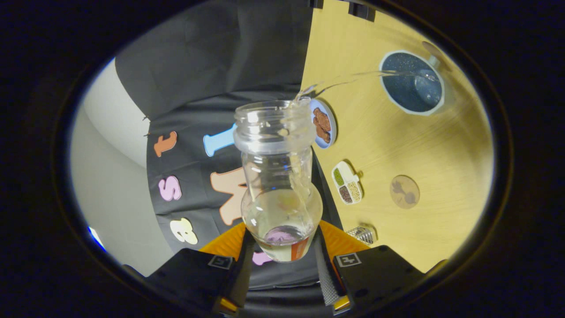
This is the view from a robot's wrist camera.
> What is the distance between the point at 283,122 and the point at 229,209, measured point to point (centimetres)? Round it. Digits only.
83
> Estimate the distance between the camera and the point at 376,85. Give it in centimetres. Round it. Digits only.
21
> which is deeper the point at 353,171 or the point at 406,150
point at 353,171
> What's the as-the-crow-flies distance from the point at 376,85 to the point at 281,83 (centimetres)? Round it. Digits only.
102
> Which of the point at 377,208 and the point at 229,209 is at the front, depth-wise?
point at 377,208
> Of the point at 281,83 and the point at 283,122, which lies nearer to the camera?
point at 283,122
